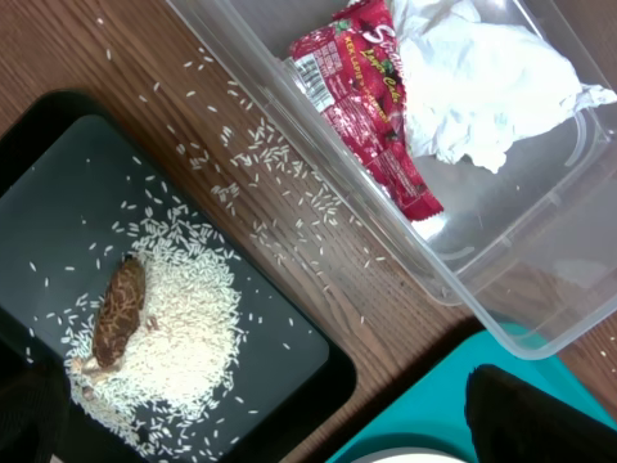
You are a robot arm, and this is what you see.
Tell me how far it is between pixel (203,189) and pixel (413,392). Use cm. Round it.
23
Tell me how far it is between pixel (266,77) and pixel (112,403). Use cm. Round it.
26
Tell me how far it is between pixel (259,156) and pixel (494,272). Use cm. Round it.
19
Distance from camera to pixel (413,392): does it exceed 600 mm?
no
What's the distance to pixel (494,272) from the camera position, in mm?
317
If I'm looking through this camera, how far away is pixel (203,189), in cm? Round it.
29
